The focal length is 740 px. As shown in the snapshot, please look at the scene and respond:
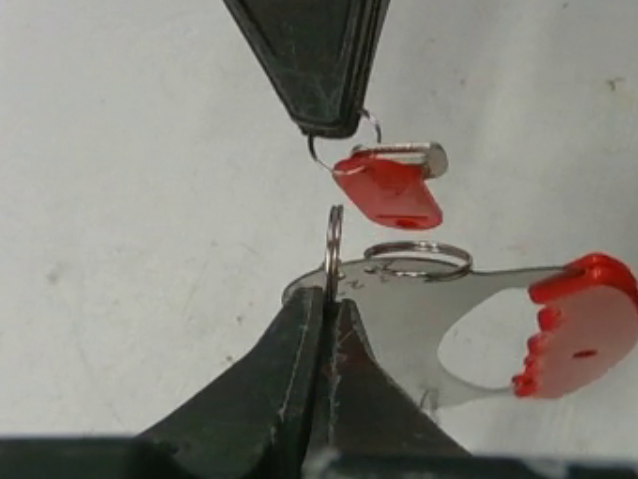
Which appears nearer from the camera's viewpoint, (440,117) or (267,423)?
(267,423)

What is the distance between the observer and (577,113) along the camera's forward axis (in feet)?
1.263

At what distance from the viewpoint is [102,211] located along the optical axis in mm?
534

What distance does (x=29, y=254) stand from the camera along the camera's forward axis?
555 mm

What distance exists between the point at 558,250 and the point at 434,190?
0.078 meters

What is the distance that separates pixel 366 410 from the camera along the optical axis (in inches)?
3.45

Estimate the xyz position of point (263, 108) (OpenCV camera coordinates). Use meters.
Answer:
(-0.037, -0.088, 0.496)

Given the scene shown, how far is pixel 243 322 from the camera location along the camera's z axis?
17.30 inches

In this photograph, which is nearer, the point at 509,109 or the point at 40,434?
the point at 509,109

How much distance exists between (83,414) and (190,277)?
110mm

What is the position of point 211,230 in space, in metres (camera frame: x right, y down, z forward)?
(-0.069, -0.006, 0.478)

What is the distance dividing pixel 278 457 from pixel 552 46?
1.255 feet

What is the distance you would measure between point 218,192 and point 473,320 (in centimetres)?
19.8

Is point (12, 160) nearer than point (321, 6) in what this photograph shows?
No

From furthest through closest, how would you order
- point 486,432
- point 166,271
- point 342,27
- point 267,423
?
1. point 166,271
2. point 486,432
3. point 342,27
4. point 267,423

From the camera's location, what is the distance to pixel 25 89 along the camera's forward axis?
0.638 metres

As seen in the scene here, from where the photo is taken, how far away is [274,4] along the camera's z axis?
7.09 inches

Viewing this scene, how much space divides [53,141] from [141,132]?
0.302ft

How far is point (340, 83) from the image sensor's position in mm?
179

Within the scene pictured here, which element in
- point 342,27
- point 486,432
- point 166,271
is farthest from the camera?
point 166,271

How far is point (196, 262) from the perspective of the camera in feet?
1.553

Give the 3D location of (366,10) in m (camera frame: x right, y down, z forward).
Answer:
(0.012, -0.056, 0.180)

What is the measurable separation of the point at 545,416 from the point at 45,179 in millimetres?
417
